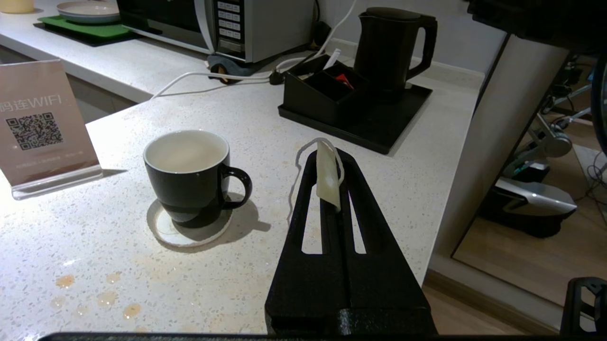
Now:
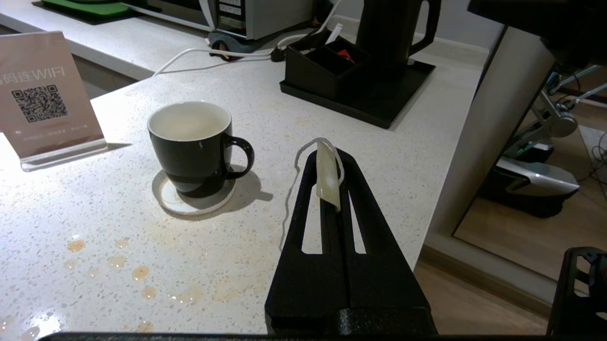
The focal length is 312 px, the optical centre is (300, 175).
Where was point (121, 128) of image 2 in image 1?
[117, 153]
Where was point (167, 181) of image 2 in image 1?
[162, 210]
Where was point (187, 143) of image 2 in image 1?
[184, 174]
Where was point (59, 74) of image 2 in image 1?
[55, 102]
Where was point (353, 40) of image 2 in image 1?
[351, 64]
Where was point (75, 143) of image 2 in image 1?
[69, 169]
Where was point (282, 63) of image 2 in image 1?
[281, 86]
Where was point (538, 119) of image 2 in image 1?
[533, 139]
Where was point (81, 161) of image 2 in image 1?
[75, 188]
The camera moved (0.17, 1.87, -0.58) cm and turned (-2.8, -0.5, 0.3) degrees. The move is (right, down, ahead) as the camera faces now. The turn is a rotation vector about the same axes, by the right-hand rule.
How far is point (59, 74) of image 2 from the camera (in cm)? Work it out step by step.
In image 1: (55, 102)
Lens distortion: small
Corrected for the turn = (55, 102) rotated by (2.8, 0.5, -0.3) degrees = (56, 88)
Parallax in y = 88 − 74 = 14 px
Pixels from centre = 88 − 175 = -87 px
Depth = (focal length × move down − pixels from centre × move ahead) ÷ parallax = (312 × 1.87 − (-87) × (-0.58)) ÷ 14 = (583.44 − 50.46) ÷ 14 = 532.98 ÷ 14 = 38.1 cm
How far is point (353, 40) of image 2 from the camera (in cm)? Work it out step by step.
In image 1: (351, 64)
Lens distortion: small
Corrected for the turn = (351, 64) rotated by (2.8, 0.5, -0.3) degrees = (354, 46)
Parallax in y = 46 − 40 = 6 px, too small to triangulate
Estimated depth ≈ 87.6 cm
